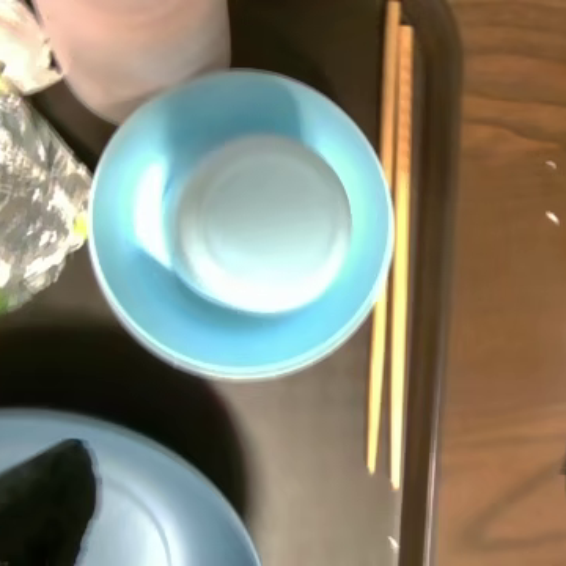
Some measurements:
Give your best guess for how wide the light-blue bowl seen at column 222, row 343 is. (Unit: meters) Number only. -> 0.117
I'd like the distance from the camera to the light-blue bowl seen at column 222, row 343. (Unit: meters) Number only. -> 0.217
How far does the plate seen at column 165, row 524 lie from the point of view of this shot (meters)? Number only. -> 0.246
